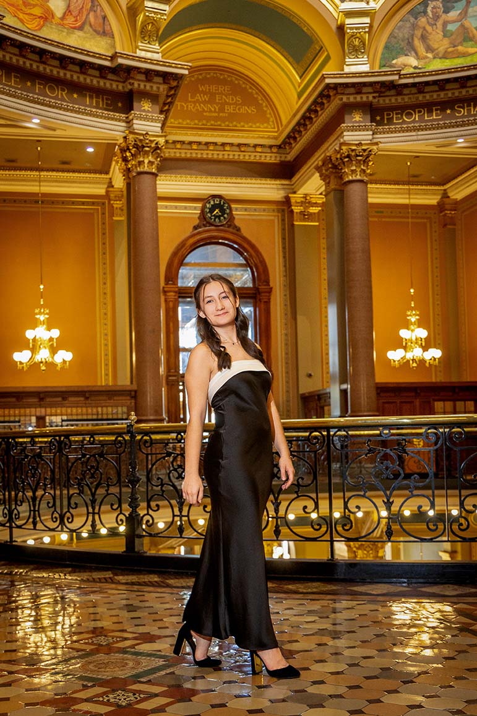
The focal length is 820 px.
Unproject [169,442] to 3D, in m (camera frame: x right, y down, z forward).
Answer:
(-0.59, 0.72, 7.00)

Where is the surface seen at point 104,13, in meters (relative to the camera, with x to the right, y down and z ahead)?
(-2.27, -5.83, 13.87)

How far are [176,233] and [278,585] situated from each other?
12.8m

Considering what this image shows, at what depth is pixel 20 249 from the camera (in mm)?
17141

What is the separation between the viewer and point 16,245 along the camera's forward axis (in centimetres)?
1712

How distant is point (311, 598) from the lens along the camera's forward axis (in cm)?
545

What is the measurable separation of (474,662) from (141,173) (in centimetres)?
1122

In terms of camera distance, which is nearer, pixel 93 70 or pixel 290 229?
pixel 93 70

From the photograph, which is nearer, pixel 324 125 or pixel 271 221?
pixel 324 125

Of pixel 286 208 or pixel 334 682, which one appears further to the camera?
pixel 286 208

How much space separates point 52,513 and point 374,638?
4328mm

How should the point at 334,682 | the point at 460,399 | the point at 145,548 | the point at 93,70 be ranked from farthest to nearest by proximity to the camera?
1. the point at 460,399
2. the point at 93,70
3. the point at 145,548
4. the point at 334,682

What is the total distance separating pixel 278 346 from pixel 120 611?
13360mm

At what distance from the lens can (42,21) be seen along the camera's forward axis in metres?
13.3

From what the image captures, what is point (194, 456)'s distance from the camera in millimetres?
3662

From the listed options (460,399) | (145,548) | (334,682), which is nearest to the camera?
(334,682)

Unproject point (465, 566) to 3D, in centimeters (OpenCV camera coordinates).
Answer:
(164, 150, 590)

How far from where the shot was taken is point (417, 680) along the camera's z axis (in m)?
3.51

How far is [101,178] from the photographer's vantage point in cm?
1745

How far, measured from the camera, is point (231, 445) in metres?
3.68

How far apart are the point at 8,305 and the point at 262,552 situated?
14.3 metres

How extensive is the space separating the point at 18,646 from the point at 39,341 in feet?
38.1

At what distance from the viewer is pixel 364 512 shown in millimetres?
10984
